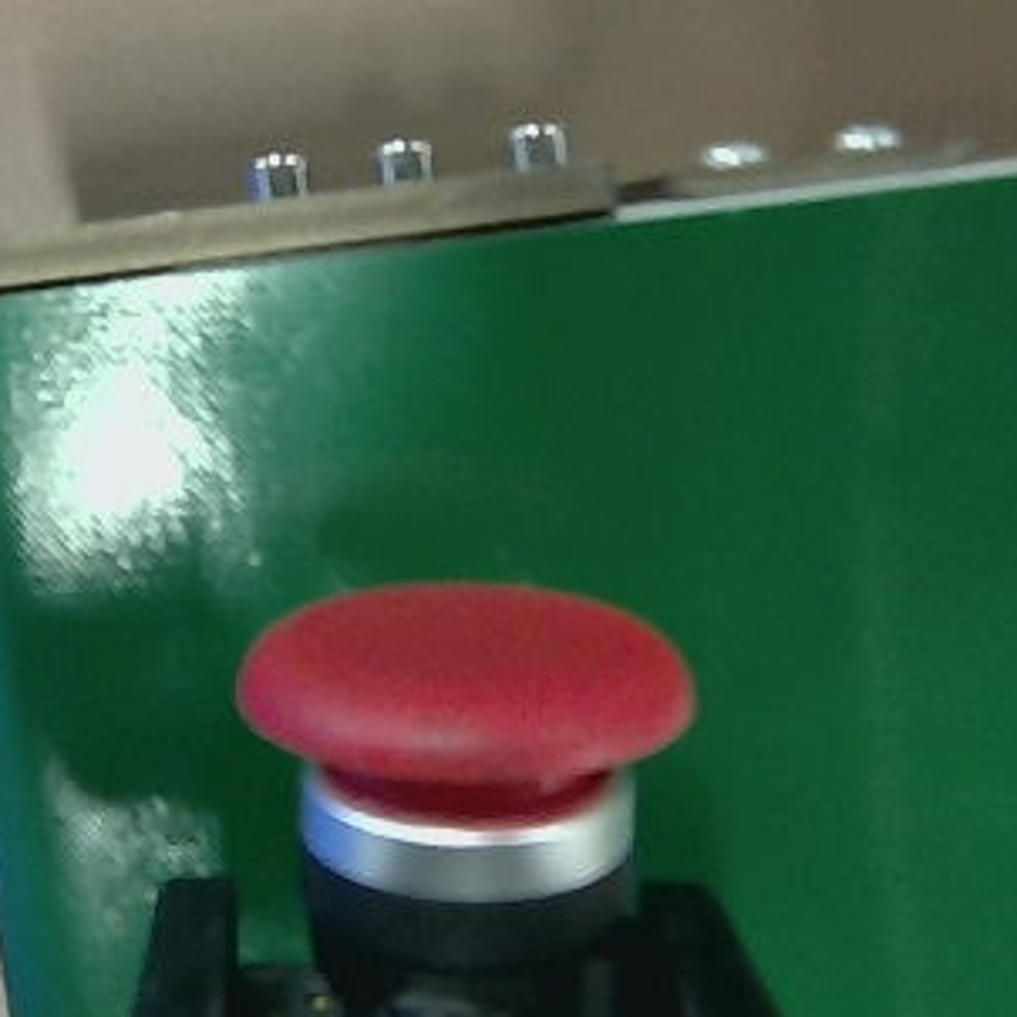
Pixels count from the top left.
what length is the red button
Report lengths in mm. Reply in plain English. 38 mm end to end.
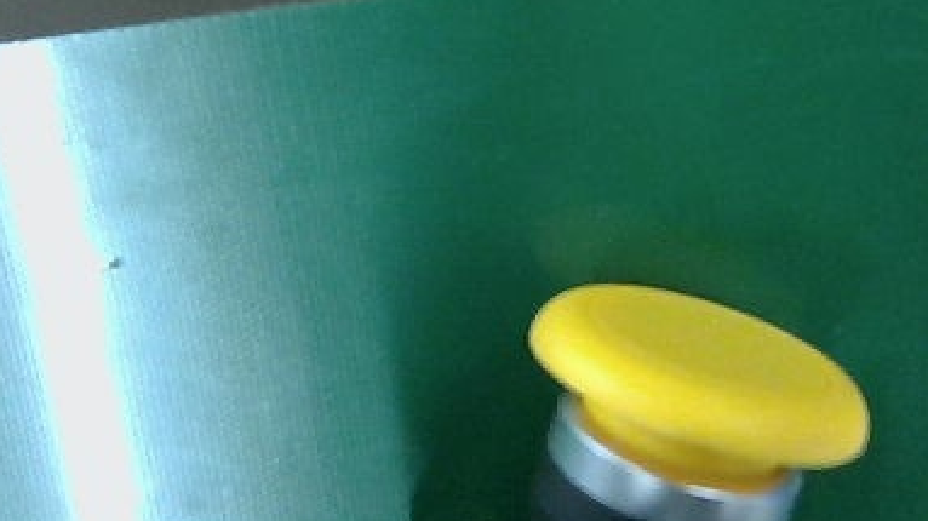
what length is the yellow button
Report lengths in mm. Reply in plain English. 41 mm end to end.
